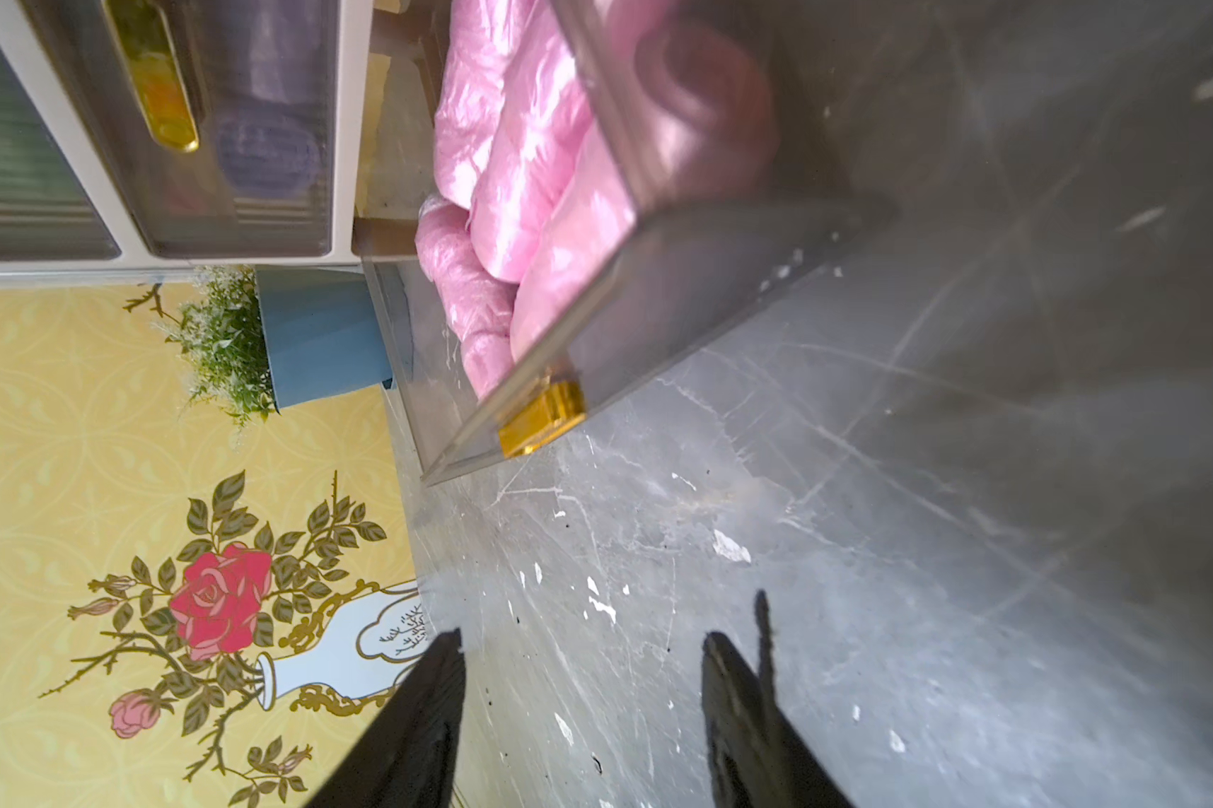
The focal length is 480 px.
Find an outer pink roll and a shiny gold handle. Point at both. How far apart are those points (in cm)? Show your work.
Outer pink roll: pixel (467, 88), depth ≈ 16.4 cm
Shiny gold handle: pixel (138, 20), depth ≈ 12.1 cm
Gap across the image ≈ 7.6 cm
Depth gap = 16.4 − 12.1 = 4.3 cm
Straight-line distance = √(gap across the image² + depth gap²) = √(7.6² + 4.3²) = 8.7 cm
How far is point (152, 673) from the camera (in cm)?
56.9
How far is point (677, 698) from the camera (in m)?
0.19
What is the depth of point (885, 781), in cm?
12.2
